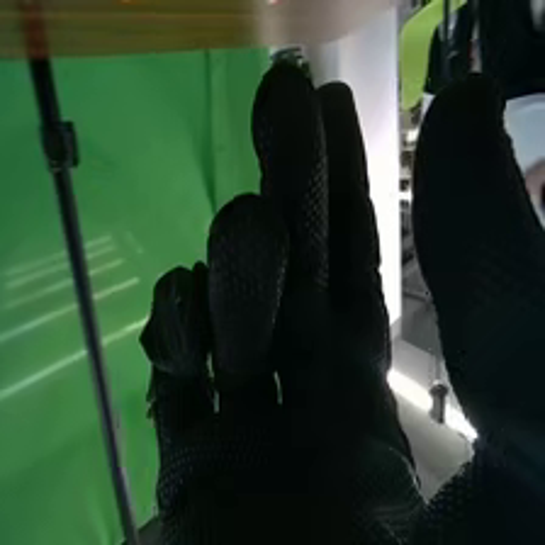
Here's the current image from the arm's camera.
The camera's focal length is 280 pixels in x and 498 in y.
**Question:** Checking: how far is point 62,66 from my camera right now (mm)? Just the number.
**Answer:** 931

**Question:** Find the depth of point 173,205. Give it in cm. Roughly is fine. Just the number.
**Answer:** 117

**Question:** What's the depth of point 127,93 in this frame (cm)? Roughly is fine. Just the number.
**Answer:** 104

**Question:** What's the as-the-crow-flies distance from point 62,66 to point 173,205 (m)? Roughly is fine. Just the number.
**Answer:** 0.45

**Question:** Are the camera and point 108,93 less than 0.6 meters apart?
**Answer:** no

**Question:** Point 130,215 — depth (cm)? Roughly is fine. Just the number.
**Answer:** 108

